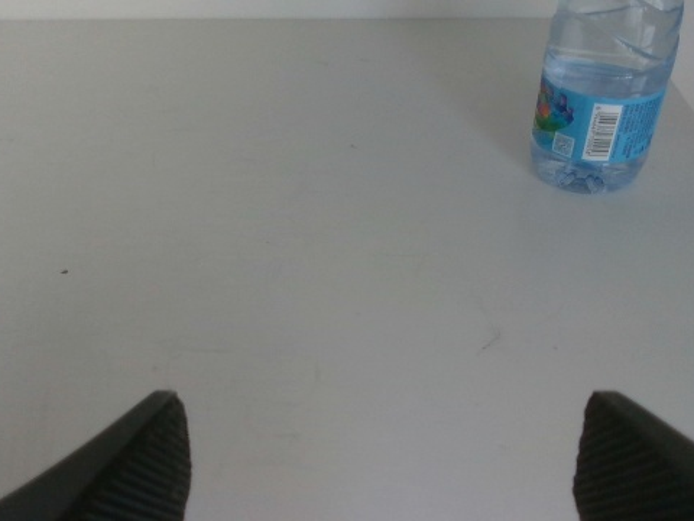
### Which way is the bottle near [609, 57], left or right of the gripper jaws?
right

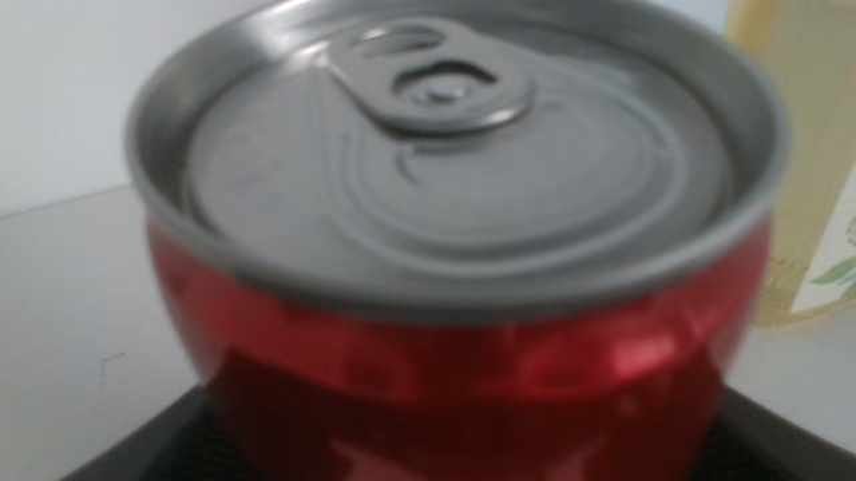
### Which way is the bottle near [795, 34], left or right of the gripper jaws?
right

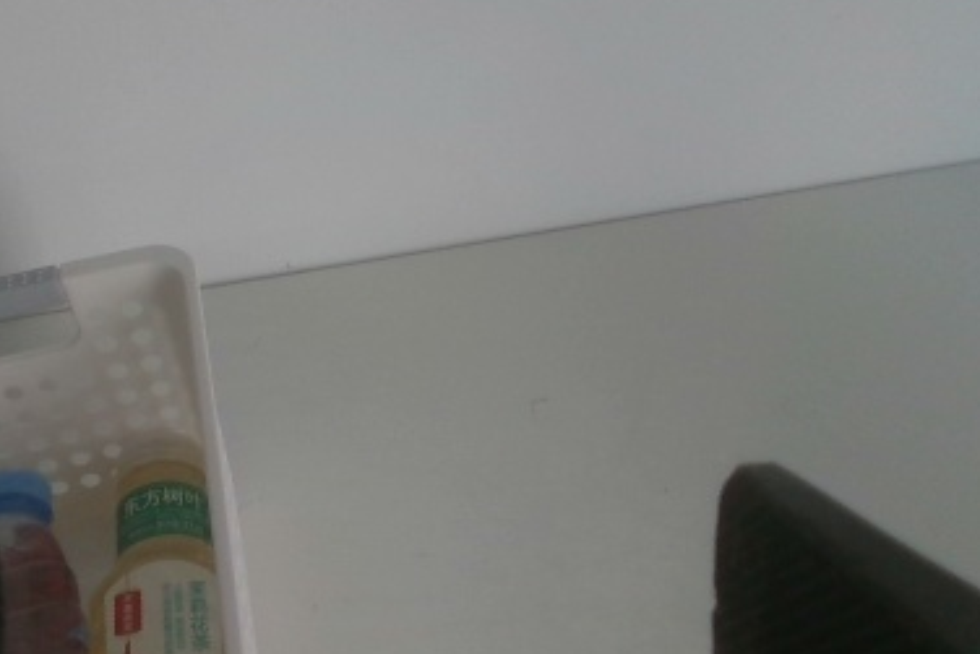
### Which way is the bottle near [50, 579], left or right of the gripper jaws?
left

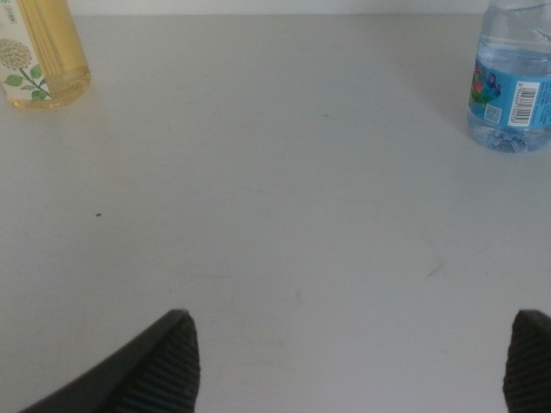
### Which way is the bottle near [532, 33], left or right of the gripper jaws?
right

